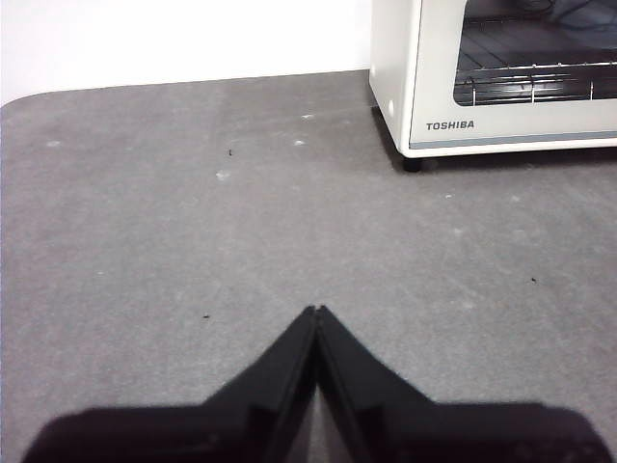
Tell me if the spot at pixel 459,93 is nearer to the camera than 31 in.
Yes.
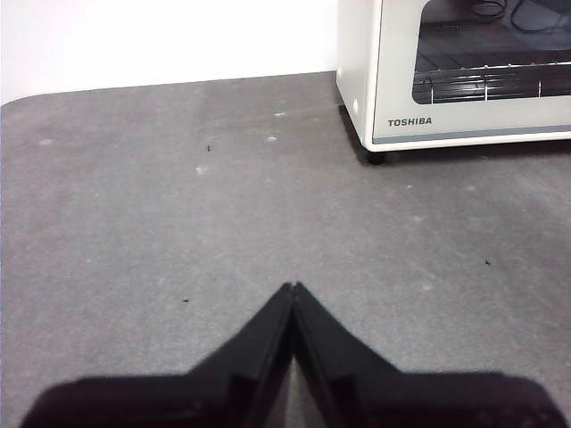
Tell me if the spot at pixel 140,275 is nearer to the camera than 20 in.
Yes.
